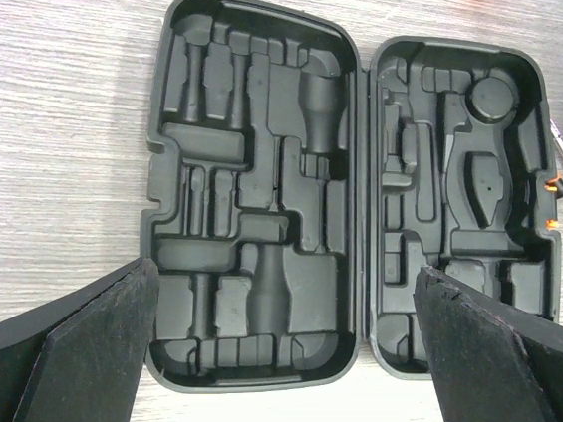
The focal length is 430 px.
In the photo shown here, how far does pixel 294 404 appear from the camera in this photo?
0.31 m

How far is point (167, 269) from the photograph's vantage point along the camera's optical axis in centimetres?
26.9

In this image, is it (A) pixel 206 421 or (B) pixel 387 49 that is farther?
(B) pixel 387 49

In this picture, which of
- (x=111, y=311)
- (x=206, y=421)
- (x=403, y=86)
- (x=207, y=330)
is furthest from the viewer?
(x=403, y=86)

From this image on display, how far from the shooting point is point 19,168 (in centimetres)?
28.4

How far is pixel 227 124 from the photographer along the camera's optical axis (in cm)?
28.5

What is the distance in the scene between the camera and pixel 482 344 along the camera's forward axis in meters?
0.09

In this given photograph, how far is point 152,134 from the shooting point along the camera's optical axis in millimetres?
260

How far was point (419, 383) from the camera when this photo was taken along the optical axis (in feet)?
1.09

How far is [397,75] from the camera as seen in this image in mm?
347

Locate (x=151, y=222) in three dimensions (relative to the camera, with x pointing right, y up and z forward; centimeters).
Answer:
(-7.6, -0.7, 25.4)

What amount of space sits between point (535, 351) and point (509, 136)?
0.31 meters

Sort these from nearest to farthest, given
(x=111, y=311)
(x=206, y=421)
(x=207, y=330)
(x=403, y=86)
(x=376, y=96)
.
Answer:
(x=111, y=311), (x=207, y=330), (x=206, y=421), (x=376, y=96), (x=403, y=86)

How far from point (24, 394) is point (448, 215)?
31.3 centimetres

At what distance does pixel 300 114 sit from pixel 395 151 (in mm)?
78

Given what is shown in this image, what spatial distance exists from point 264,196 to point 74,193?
5.00 inches

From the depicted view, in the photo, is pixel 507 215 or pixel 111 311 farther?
pixel 507 215

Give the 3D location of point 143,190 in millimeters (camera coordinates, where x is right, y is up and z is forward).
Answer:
(-95, 14, 301)

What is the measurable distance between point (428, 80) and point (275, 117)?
0.14m

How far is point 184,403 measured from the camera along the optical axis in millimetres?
290

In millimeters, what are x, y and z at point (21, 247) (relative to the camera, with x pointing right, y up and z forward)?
(-166, -23, 278)

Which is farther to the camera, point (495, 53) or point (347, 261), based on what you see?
point (495, 53)

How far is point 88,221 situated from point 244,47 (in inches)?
6.32
